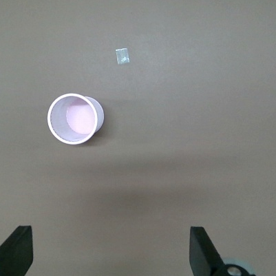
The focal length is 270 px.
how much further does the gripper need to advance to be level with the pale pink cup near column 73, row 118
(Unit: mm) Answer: 386 millimetres
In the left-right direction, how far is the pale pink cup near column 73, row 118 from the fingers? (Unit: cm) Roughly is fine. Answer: 10 centimetres left
